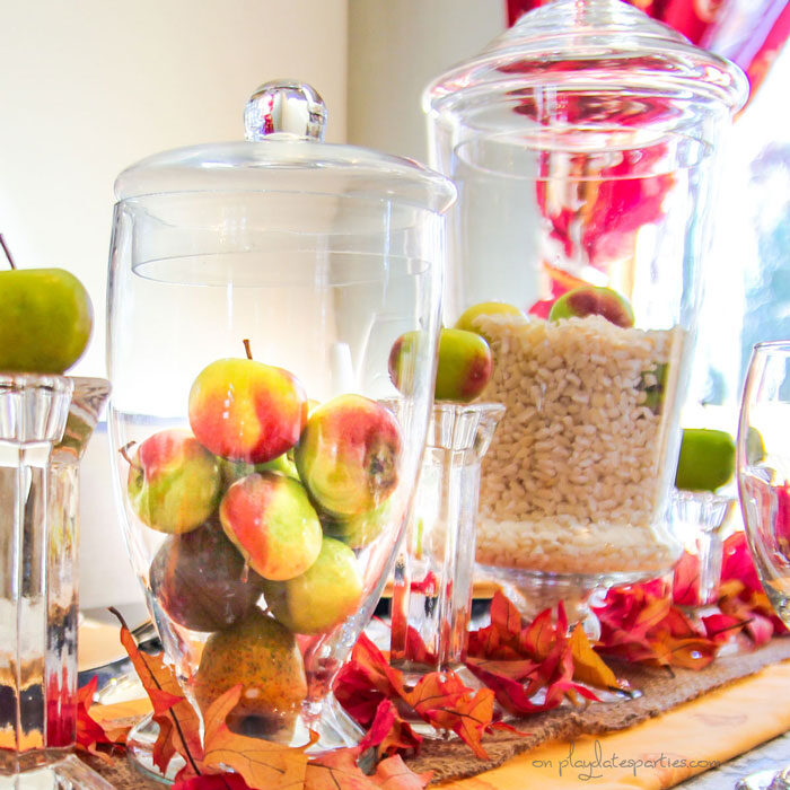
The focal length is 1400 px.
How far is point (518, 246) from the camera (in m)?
1.05
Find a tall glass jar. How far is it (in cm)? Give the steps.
Location: (271, 398)
Edges: (253, 733), (284, 82)
Span in the image = √((284 − 253)² + (733 − 82)²) = 652 px
Real span ≈ 32.6 cm
Depth = focal length × real span ÷ span in the image = 1400 × 32.6 ÷ 652 = 70.0 cm
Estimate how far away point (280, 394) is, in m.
0.68
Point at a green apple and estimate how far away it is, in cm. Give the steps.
Location: (272, 524)
Edges: (242, 477), (304, 571)
Span in the image = √((304 − 242)² + (571 − 477)²) = 113 px
Real span ≈ 5.5 cm
Depth = focal length × real span ÷ span in the image = 1400 × 5.5 ÷ 113 = 68.1 cm
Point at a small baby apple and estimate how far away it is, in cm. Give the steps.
Location: (349, 455)
Edges: (340, 517), (358, 395)
Span in the image = √((358 − 340)² + (517 − 395)²) = 123 px
Real span ≈ 6.2 cm
Depth = focal length × real span ÷ span in the image = 1400 × 6.2 ÷ 123 = 70.6 cm
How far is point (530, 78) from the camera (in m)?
1.00
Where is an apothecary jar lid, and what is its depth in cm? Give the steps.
Location: (288, 161)
Edges: (132, 165), (454, 189)
Span in the image = √((454 − 132)² + (189 − 165)²) = 323 px
Real span ≈ 16.2 cm
Depth = focal length × real span ÷ span in the image = 1400 × 16.2 ÷ 323 = 70.2 cm
